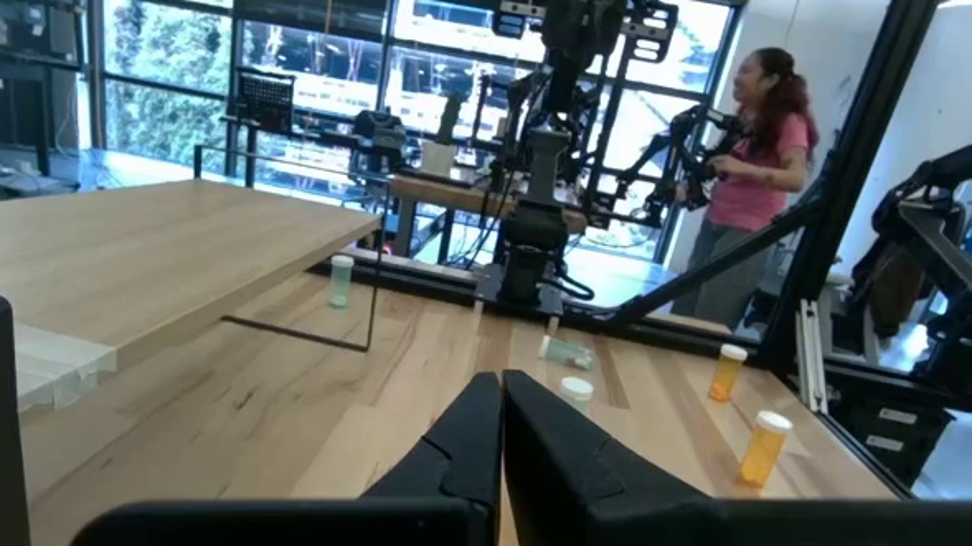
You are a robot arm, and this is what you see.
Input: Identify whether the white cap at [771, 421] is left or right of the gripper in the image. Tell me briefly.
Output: Looks like right.
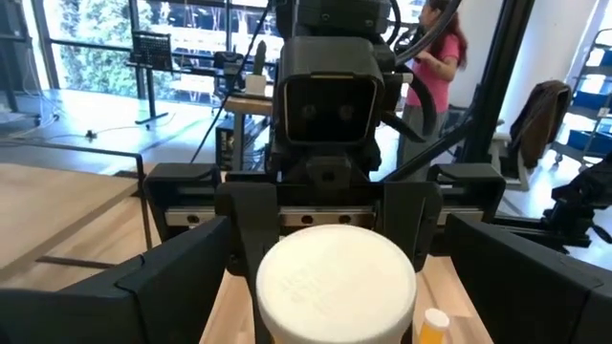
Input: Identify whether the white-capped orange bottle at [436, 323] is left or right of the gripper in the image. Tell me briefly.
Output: Looks like right.
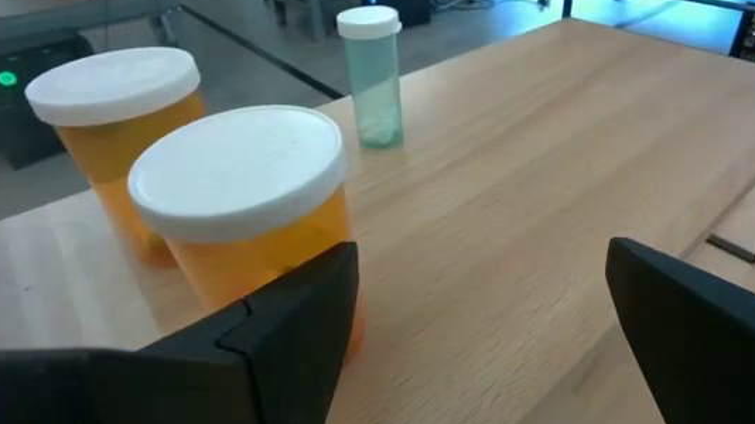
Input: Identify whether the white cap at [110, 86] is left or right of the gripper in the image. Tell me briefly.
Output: Looks like left.
